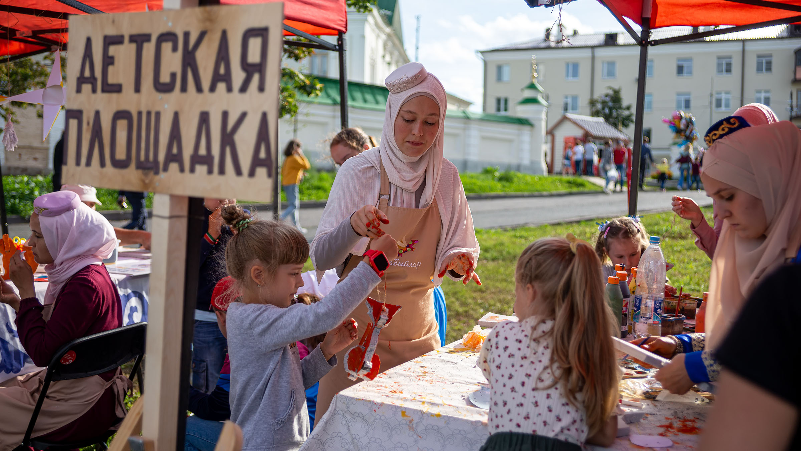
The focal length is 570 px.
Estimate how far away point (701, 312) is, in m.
2.43
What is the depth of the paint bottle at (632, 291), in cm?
269.5
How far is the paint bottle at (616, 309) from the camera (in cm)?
244.3
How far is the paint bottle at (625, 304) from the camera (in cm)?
260.2
